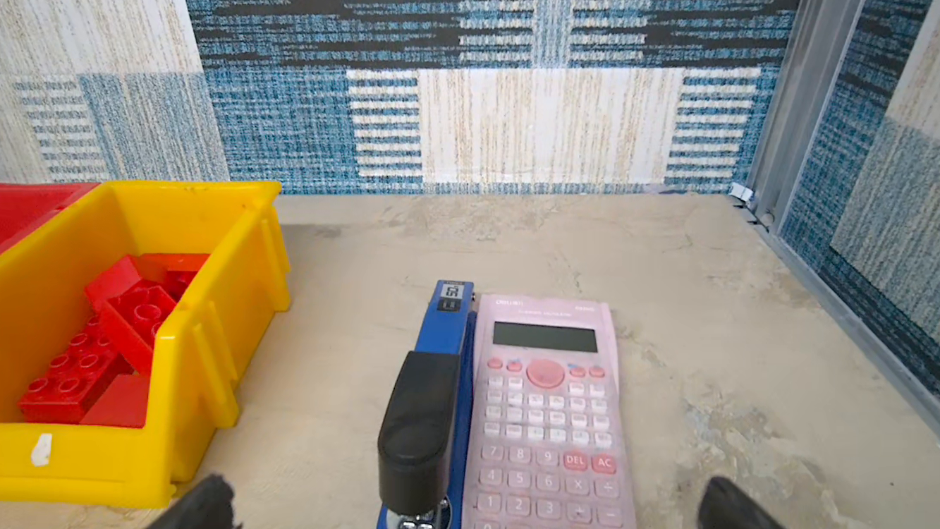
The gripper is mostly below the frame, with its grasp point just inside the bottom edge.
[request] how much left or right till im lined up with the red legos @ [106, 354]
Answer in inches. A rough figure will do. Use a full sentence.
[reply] The left-right offset of the red legos @ [106, 354] with respect to the end effector is 8 inches left.
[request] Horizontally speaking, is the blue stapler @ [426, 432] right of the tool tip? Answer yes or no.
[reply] No.
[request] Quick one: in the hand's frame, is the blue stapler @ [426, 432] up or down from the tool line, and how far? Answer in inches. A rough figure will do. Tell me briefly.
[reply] It's 2 inches down in the gripper's frame.
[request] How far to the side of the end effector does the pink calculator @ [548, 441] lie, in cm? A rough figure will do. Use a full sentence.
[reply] The left-right offset of the pink calculator @ [548, 441] with respect to the end effector is 4 centimetres right.
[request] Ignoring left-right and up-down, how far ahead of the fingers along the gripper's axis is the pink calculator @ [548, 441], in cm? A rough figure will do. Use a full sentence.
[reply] In the gripper's forward direction, the gap from the tips to the pink calculator @ [548, 441] measures 10 centimetres.
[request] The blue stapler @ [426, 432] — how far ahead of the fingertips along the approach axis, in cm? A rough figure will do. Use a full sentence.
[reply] The blue stapler @ [426, 432] lies ahead of the gripper tips, along the gripper axis, by 7 centimetres.
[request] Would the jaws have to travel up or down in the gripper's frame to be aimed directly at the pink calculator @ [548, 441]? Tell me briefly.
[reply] Go down.
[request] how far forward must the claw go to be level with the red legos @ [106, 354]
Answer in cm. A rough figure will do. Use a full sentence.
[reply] The approach depth from the fingertips to the red legos @ [106, 354] is about 16 centimetres.
